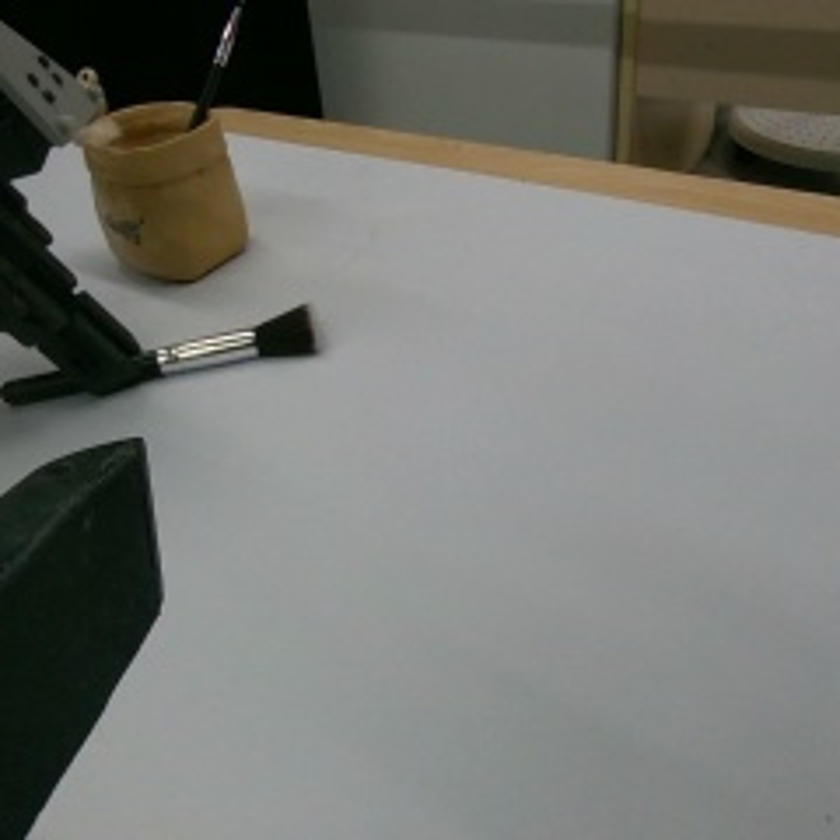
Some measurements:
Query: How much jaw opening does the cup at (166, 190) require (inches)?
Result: About 2.9 inches across.
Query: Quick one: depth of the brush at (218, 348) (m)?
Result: Roughly 0.355 metres from the viewpoint.
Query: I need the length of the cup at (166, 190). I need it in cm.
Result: It measures roughly 10.5 centimetres.
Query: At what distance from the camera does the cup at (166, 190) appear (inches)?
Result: Roughly 15.4 inches.
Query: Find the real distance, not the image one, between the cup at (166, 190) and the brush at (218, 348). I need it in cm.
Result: It comes to 10.0 centimetres.
